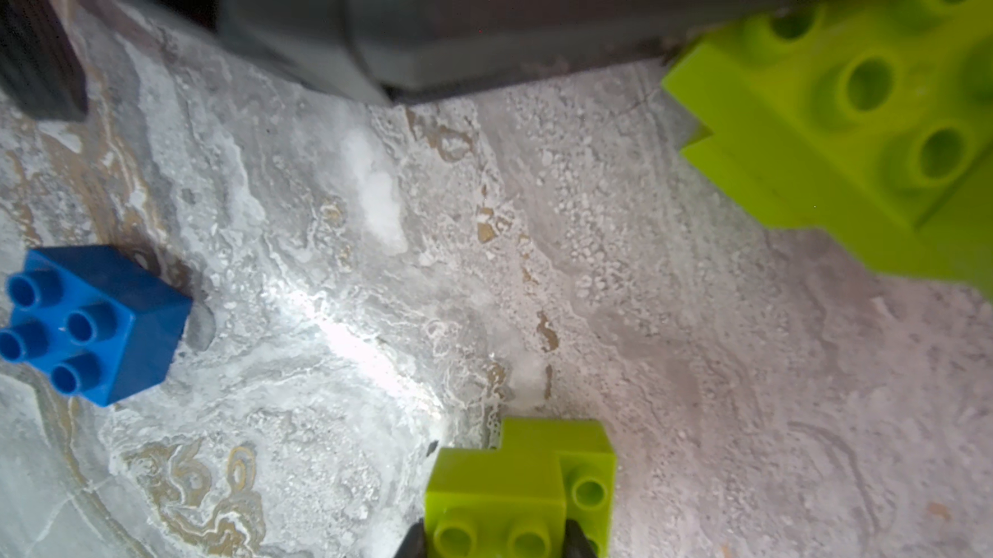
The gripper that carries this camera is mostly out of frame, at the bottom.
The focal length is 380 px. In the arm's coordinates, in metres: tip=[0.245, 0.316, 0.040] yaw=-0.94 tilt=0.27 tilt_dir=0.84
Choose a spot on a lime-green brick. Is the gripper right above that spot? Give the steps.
Lime-green brick: pixel (501, 498)
Where the gripper would land: (491, 544)
Gap right in the image ≈ 0.003 m
Gap up in the image ≈ 0.018 m
Image right, in the arm's axes = (cos(yaw), sin(yaw)) = (cos(-0.94), sin(-0.94)) = (0.590, -0.808)
Image up, in the arm's axes = (-sin(yaw), cos(yaw)) = (0.808, 0.590)
Move = gap right × image right + gap up × image up = 0.003 × (0.590, -0.808) + 0.018 × (0.808, 0.590) = (0.016, 0.008) m
New position = tip + move = (0.245, 0.316) + (0.016, 0.008) = (0.261, 0.324) m
Distance to move = √(0.016² + 0.008²) = 0.018 m
Lined up (within 0.02 m)? 0.018 < 0.02, so yes
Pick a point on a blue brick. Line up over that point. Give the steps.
Blue brick: pixel (97, 318)
Where the gripper would land: (491, 544)
Gap right in the image ≈ -0.104 m
Gap up in the image ≈ 0.051 m
Image right, in the arm's axes = (cos(yaw), sin(yaw)) = (cos(-0.94), sin(-0.94)) = (0.590, -0.808)
Image up, in the arm's axes = (-sin(yaw), cos(yaw)) = (0.808, 0.590)
Move = gap right × image right + gap up × image up = -0.104 × (0.590, -0.808) + 0.051 × (0.808, 0.590) = (-0.020, 0.114) m
New position = tip + move = (0.245, 0.316) + (-0.020, 0.114) = (0.225, 0.430) m
Distance to move = √((-0.020)² + 0.114²) = 0.116 m
Already lined up (within 0.02 m)? 0.116 ≥ 0.02, so no
